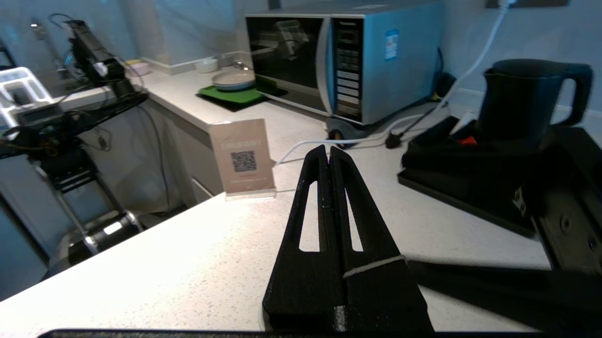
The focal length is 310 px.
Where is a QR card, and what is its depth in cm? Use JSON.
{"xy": [242, 157], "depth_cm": 57.5}
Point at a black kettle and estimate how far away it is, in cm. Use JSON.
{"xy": [517, 103], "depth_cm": 56.3}
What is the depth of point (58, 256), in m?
1.378
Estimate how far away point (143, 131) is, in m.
1.569
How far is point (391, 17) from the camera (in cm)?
68.7
